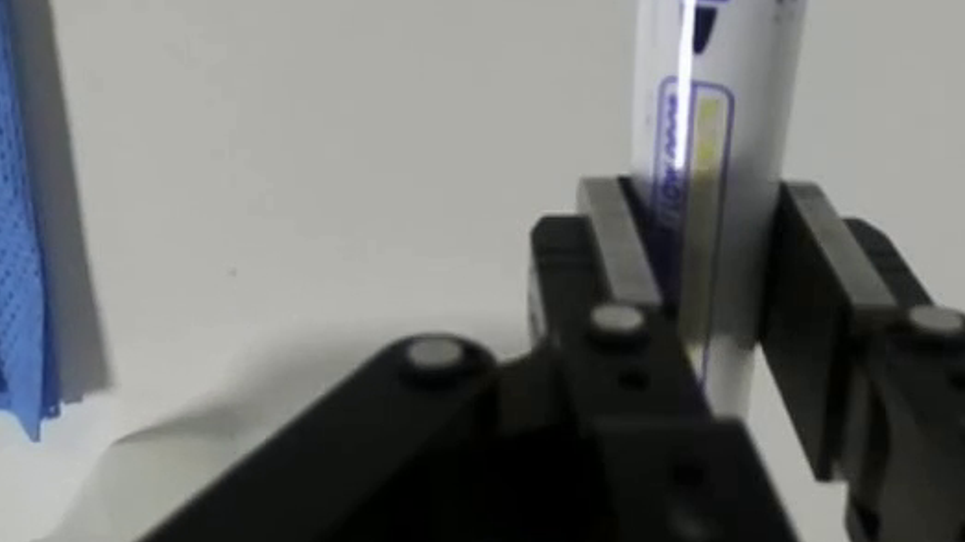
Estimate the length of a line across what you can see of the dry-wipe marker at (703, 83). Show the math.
Actual size ≈ 1.8 cm
Endpoints: (635, 75), (793, 95)
Size in pixels = √((793 − 635)² + (95 − 75)²) = 159 px
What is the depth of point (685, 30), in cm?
14.6
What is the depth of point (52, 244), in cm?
34.7
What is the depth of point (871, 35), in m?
0.312
